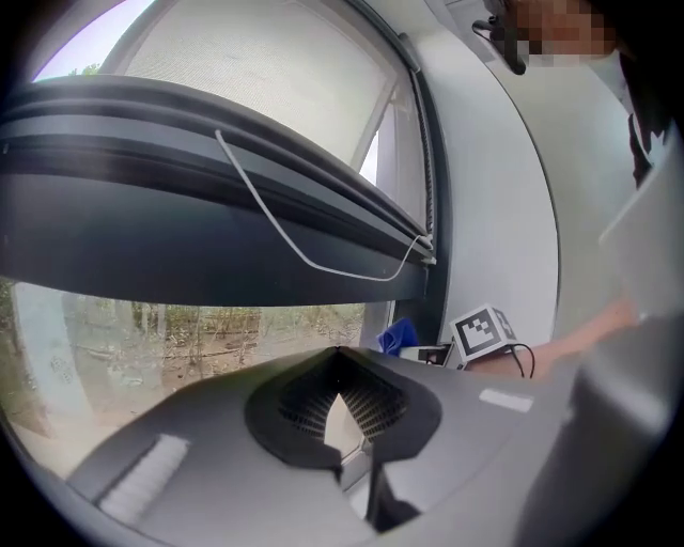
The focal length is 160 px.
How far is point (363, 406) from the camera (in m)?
0.080
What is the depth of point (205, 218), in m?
0.079
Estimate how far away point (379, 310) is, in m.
0.434
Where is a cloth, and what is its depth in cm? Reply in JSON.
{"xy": [394, 338], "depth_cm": 29.4}
